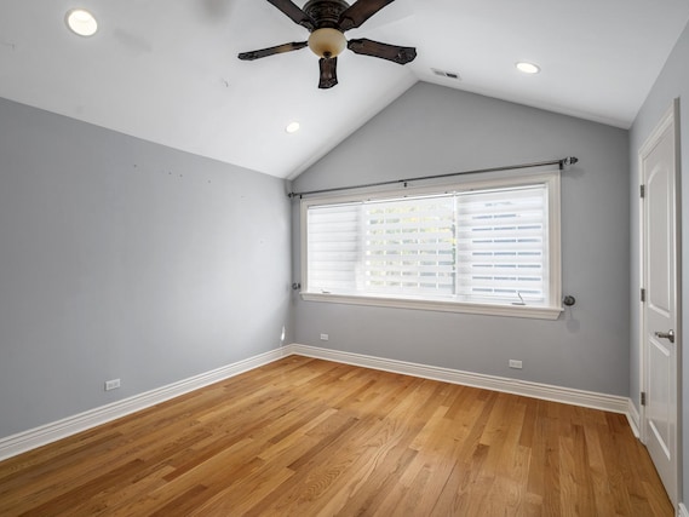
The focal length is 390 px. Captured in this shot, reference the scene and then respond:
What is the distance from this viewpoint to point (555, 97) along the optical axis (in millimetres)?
3290

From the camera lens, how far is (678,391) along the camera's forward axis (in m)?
2.09

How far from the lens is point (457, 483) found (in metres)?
2.40

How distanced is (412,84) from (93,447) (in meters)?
4.37

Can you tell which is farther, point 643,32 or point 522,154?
point 522,154

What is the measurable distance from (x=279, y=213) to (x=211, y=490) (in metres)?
3.31

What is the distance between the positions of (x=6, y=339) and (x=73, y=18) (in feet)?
6.96

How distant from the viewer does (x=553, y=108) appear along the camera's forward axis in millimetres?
3516

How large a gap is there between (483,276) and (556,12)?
2.34m

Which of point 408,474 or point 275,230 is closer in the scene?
point 408,474

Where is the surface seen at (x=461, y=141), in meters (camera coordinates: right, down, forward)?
(1.18, -1.18, 4.03)

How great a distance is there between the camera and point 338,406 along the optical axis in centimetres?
350

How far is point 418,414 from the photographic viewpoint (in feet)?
10.9

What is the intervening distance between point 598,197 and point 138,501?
4027 millimetres

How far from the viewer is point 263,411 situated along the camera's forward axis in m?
3.38

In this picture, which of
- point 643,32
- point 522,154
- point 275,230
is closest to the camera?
point 643,32

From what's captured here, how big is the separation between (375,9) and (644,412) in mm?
3194

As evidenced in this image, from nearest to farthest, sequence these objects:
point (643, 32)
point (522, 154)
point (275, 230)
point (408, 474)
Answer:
point (643, 32) → point (408, 474) → point (522, 154) → point (275, 230)

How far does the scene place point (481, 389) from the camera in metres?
3.91

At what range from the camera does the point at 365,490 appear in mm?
2316

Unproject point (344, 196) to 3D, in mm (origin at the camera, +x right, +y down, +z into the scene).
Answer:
(-5, -745, 4766)

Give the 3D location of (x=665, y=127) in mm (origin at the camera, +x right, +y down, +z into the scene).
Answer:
(1776, -725, 2267)
